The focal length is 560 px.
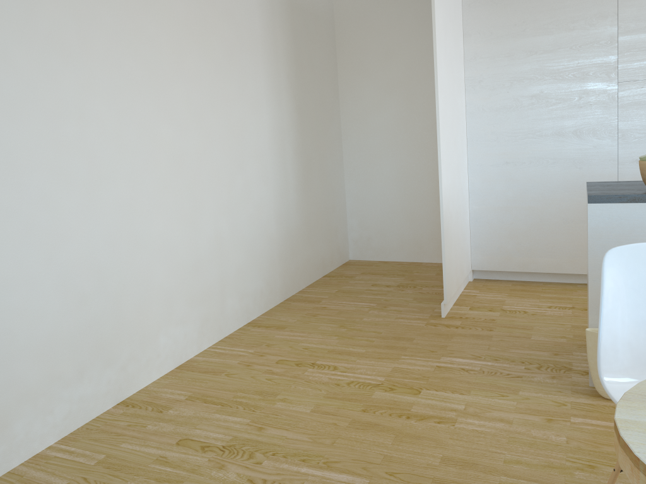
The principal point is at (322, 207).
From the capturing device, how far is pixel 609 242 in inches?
103

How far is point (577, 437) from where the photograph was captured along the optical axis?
7.60 feet

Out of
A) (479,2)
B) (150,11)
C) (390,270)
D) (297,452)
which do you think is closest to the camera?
(297,452)

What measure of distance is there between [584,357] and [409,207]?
2.62 meters

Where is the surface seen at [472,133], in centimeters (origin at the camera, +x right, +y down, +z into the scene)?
(122, -60, 456)

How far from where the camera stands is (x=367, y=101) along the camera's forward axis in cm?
552

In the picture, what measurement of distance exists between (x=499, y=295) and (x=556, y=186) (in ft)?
3.16

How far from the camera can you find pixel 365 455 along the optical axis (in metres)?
2.29

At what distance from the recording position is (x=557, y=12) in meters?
4.17

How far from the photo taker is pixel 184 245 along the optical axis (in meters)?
3.41

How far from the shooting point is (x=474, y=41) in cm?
445

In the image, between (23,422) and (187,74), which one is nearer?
(23,422)

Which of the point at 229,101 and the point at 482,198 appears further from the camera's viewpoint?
the point at 482,198

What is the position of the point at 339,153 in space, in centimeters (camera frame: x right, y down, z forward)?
(16, -54, 561)

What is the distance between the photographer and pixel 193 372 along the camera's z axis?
3.24 metres

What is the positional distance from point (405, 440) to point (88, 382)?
5.09ft

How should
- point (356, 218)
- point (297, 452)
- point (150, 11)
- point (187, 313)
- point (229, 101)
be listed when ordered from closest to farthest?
point (297, 452)
point (150, 11)
point (187, 313)
point (229, 101)
point (356, 218)

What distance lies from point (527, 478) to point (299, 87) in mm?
3570

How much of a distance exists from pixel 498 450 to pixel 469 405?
385 mm

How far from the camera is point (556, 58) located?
4.22 metres

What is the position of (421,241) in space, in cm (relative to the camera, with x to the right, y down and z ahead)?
(97, 34, 549)

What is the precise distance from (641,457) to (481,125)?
3.79 meters
